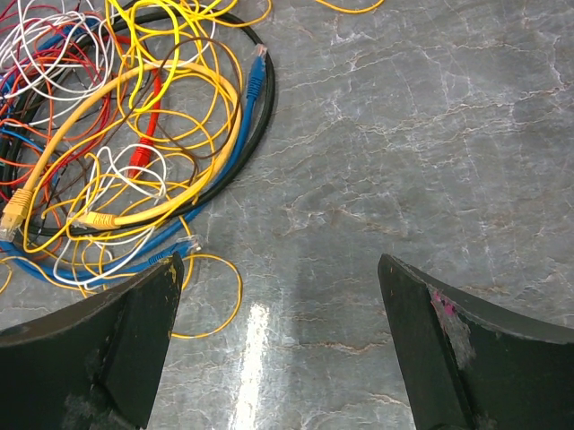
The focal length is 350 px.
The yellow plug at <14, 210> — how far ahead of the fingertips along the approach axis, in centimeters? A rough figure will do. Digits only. 10
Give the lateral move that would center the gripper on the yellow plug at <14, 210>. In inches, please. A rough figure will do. 8 to the left
